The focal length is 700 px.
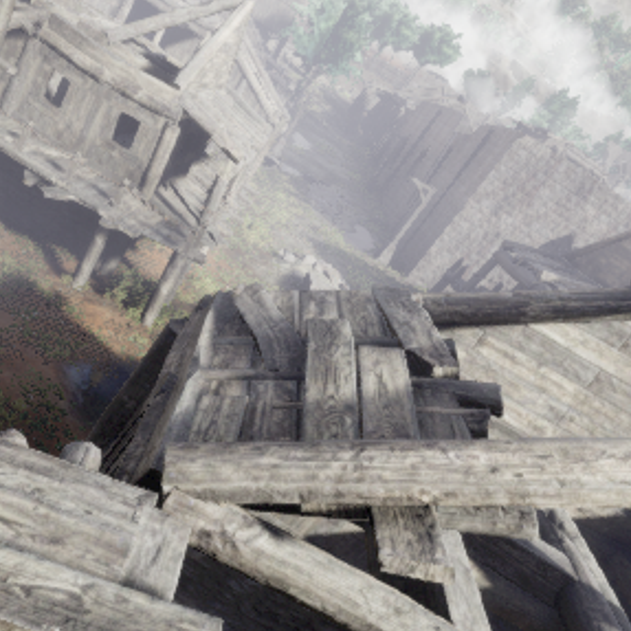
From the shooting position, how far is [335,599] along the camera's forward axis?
16.2 feet

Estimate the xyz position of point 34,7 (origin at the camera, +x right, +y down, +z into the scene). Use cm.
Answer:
(-783, -857, 1861)

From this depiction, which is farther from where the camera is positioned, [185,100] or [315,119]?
[315,119]

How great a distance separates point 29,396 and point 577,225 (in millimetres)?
33450

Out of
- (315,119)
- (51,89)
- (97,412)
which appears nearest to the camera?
(97,412)

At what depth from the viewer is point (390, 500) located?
479 cm

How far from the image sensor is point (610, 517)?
10.3m

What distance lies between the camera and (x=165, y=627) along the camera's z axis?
3.43 m

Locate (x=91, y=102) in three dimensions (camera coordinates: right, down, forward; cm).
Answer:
(-654, -619, 1970)

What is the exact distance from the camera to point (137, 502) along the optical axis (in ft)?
14.4

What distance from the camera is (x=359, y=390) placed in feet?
21.5

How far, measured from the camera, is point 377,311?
336 inches

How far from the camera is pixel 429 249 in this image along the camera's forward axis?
40.2 meters

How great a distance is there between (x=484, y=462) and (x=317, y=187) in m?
44.1

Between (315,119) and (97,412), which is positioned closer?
(97,412)

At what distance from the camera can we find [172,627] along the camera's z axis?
344cm

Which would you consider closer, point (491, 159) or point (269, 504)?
point (269, 504)

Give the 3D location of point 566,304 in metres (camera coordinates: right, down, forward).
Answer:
(2.92, -0.11, 9.48)

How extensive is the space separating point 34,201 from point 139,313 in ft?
17.1

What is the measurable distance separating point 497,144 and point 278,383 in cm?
3757

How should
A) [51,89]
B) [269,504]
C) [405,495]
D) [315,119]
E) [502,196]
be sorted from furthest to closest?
[315,119]
[502,196]
[51,89]
[269,504]
[405,495]

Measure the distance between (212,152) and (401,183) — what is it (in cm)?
1942

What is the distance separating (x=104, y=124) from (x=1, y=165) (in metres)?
3.53
